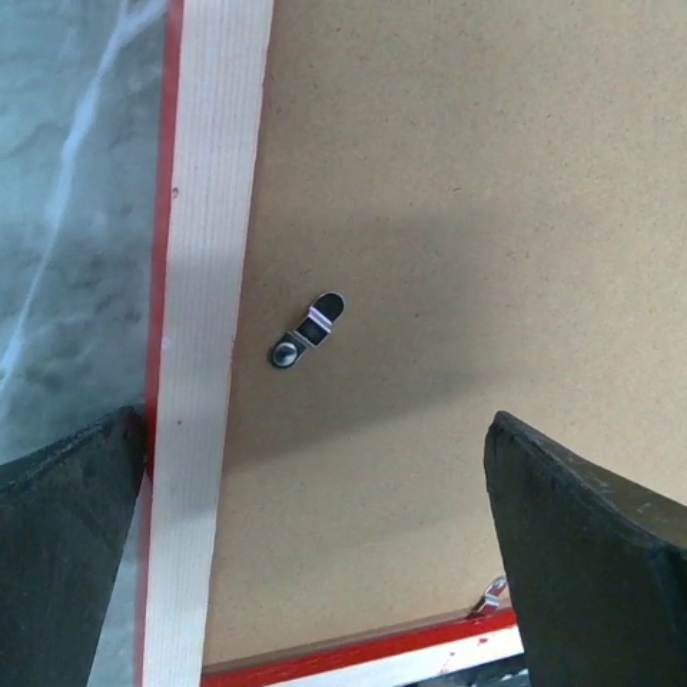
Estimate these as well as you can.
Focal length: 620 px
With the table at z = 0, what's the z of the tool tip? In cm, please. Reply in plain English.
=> The drop is 1.7 centimetres.
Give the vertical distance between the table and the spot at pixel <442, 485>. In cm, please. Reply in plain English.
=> It's 0.0 centimetres up.
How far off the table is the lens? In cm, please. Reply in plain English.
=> It's 13.7 centimetres up.
